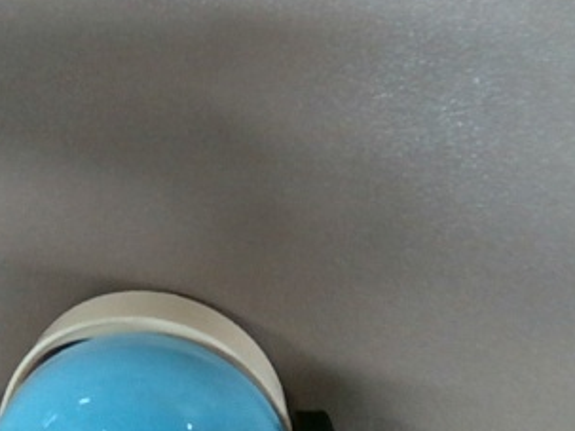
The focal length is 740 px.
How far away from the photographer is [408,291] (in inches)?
6.04

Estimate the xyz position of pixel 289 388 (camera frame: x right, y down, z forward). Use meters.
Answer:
(0.000, 0.036, 0.157)

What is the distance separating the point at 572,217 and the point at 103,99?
9.5cm

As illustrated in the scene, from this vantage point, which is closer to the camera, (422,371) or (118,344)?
(118,344)

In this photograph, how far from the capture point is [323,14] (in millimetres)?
142

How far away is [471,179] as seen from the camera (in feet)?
0.490

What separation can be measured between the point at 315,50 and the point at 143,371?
0.068m

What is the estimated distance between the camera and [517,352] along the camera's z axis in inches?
6.17

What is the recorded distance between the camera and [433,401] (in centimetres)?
15.8

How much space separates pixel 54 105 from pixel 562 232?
0.104 m

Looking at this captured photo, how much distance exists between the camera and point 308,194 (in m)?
0.149

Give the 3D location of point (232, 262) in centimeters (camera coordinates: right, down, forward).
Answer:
(-1.2, 1.0, 15.1)

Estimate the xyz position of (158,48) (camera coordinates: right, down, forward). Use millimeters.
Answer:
(-26, -33, 142)

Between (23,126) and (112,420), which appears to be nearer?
(112,420)

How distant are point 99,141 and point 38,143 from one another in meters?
0.013

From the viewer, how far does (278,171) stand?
148 millimetres

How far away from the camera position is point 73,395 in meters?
0.121

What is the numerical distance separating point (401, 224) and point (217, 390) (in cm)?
5.0

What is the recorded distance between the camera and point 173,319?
0.138m

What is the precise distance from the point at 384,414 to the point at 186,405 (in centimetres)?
5.2
